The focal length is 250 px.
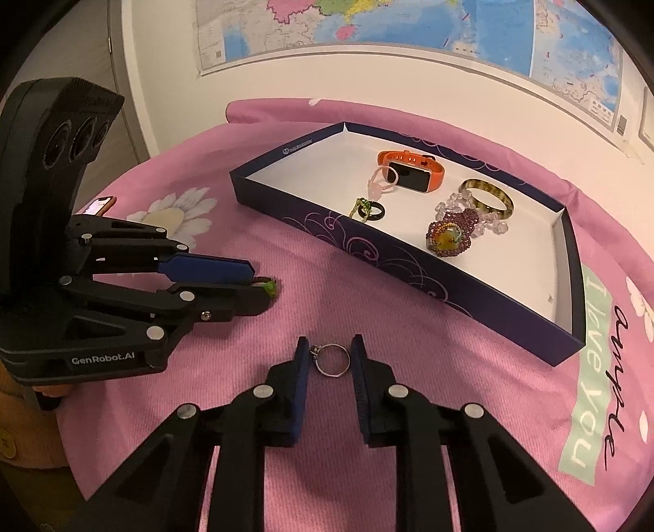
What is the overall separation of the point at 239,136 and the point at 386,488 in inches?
18.17

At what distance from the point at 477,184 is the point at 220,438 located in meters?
0.299

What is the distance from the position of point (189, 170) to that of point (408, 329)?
33.4 cm

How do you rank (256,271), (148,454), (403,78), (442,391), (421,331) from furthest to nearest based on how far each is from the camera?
(403,78)
(256,271)
(421,331)
(442,391)
(148,454)

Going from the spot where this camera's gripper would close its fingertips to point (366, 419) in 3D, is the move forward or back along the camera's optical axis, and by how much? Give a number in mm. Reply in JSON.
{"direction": "back", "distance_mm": 58}

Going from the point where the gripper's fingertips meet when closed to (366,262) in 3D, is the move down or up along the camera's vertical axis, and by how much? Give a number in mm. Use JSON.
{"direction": "up", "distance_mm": 50}

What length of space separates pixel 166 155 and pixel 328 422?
0.490 metres

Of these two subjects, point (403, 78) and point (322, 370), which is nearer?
point (322, 370)

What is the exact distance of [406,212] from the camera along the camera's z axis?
0.197 metres

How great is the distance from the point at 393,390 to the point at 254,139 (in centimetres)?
38.1

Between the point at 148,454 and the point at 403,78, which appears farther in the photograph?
the point at 403,78

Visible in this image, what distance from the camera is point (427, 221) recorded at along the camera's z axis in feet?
0.623

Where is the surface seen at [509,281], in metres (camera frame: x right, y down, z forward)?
(0.132, -0.001, 0.149)

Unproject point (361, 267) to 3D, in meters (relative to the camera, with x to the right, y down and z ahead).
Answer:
(0.021, -0.010, 0.162)

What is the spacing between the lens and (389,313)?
0.140 m

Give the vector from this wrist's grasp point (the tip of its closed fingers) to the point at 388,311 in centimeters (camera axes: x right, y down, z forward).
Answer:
(3.4, -2.0, 1.2)

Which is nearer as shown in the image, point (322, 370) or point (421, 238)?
point (322, 370)

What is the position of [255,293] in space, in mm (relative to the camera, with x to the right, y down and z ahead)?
(-39, 5, 130)

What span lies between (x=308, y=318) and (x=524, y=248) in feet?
0.632

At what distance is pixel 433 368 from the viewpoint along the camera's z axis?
0.386ft

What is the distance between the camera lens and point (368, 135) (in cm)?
27.8

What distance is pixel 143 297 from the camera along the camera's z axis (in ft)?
0.267

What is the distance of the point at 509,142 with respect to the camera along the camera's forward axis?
23.0 cm

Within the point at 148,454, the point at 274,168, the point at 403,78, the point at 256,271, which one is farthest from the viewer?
the point at 403,78

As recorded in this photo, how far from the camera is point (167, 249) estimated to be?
0.124 m

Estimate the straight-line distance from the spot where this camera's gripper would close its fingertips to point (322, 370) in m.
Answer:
0.012

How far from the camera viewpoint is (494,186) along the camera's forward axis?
215 millimetres
